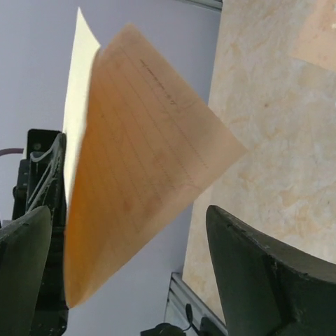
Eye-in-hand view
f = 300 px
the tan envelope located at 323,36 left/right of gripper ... Right.
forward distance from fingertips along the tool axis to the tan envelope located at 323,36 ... 321 mm.
